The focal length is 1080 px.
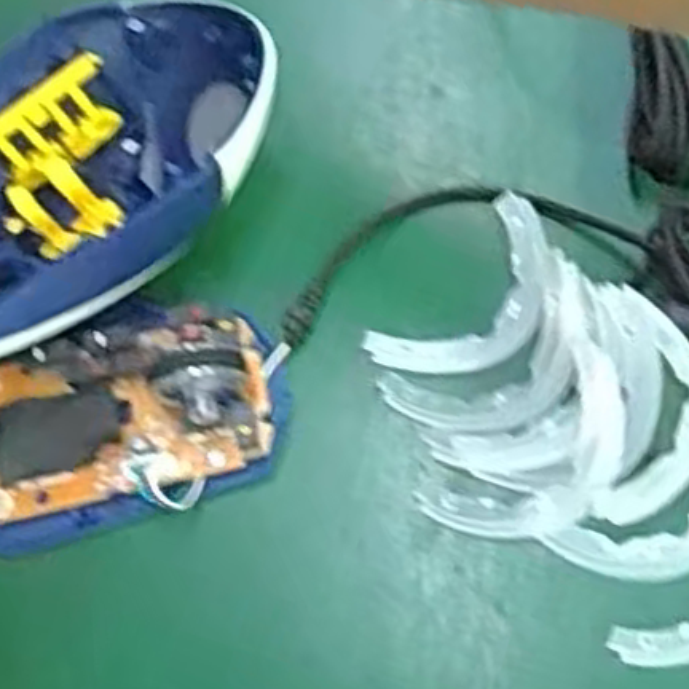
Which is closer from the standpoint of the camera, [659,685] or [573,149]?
[659,685]

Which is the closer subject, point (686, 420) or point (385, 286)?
point (686, 420)

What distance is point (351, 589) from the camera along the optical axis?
293mm

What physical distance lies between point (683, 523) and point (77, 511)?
0.16 m

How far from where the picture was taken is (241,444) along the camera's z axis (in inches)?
11.63

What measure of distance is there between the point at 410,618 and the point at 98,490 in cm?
9.2

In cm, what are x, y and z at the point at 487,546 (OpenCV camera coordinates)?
(3.9, 5.5, 28.8)

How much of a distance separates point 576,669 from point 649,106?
16.1 cm

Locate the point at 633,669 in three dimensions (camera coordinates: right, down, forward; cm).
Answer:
(7.5, 8.4, 27.1)

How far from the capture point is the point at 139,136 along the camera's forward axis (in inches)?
13.05

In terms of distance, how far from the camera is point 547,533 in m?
0.28

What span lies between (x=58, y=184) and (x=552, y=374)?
0.15m

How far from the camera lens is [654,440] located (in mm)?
278

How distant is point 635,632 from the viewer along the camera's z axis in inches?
10.68

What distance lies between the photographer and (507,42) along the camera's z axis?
0.34 metres

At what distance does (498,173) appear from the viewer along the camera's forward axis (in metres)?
0.33

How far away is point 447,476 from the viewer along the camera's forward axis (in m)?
0.30

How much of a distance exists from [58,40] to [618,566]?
0.702ft

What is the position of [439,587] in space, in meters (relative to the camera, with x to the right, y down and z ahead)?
(0.026, 0.065, 0.288)
